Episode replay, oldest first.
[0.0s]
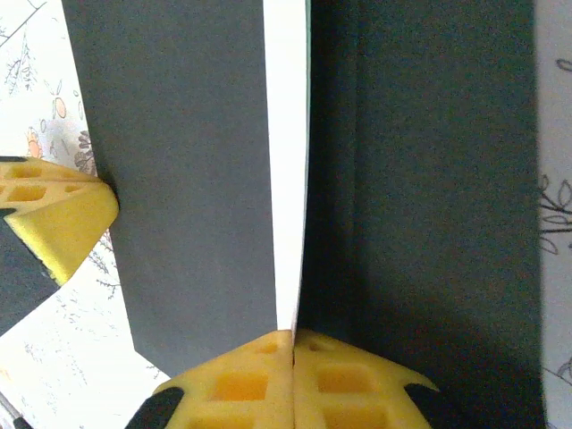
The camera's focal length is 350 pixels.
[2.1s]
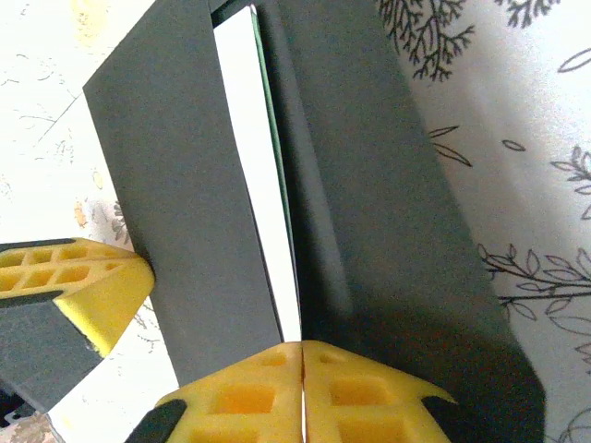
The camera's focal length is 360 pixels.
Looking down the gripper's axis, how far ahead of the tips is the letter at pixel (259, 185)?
Approximately 0.9in.
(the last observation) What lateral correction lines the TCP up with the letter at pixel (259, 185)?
0.5in left.
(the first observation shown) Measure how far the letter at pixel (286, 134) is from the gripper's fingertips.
Approximately 2.2in.
